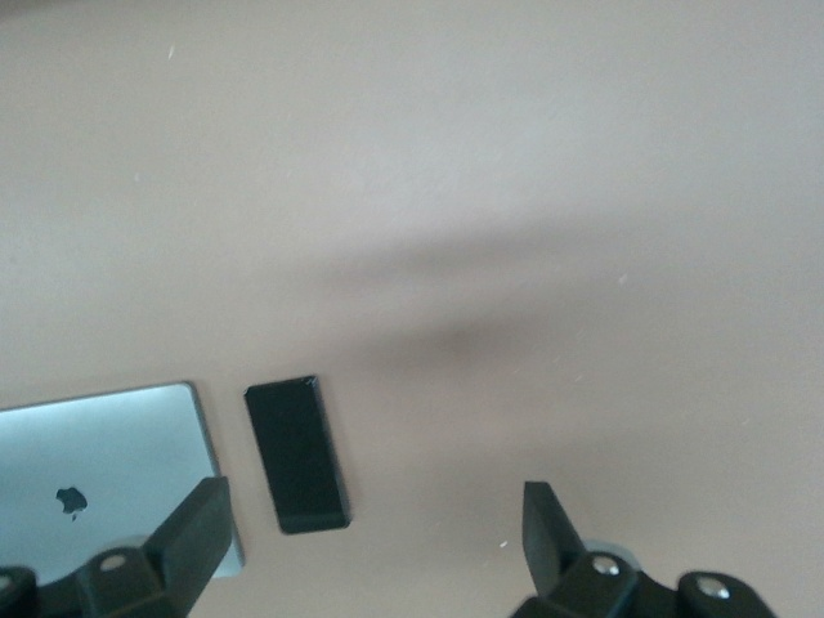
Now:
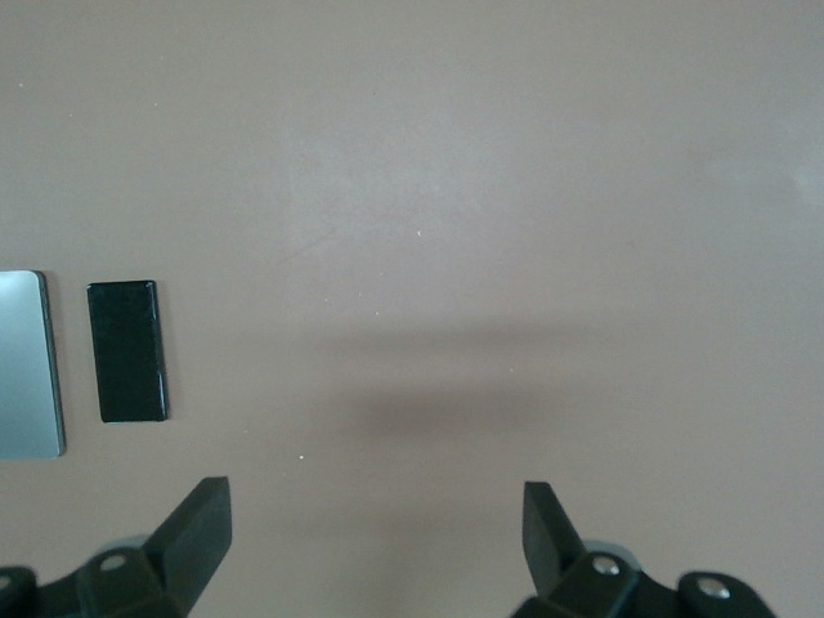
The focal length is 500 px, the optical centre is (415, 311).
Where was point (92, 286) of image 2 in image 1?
[248, 390]
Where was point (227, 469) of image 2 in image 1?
[421, 561]
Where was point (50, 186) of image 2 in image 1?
[185, 287]
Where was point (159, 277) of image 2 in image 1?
[319, 371]
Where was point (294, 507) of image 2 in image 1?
[499, 592]
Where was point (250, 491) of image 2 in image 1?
[449, 581]
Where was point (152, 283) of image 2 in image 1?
[314, 379]
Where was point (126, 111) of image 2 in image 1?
[255, 189]
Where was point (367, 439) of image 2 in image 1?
[575, 513]
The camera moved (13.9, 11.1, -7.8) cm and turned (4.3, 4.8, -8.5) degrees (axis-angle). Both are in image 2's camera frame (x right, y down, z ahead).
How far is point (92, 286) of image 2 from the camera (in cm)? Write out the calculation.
Same point in image 1: (248, 390)
Lens distortion: small
With the camera's turn undone = (248, 390) rotated by (-4.3, -4.8, 8.5) degrees = (184, 402)
Disparity in y = 402 - 286 = 116 px
Pixels from centre = 402 - 311 = 91 px
Depth = (focal length * move down - pixels from centre * move ahead) / disparity = (500 * 11.1 - 91 * (-7.8)) / 116 = (5550 - (-709.8)) / 116 = 6259.8 / 116 = 54.0 cm
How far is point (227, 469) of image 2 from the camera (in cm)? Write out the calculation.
Same point in image 1: (421, 561)
Lens distortion: small
With the camera's turn undone = (421, 561) rotated by (-4.3, -4.8, 8.5) degrees = (337, 606)
Disparity in y = 606 - 469 = 137 px
Pixels from centre = 606 - 311 = 295 px
Depth = (focal length * move down - pixels from centre * move ahead) / disparity = (500 * 11.1 - 295 * (-7.8)) / 137 = (5550 - (-2301)) / 137 = 7851 / 137 = 57.3 cm
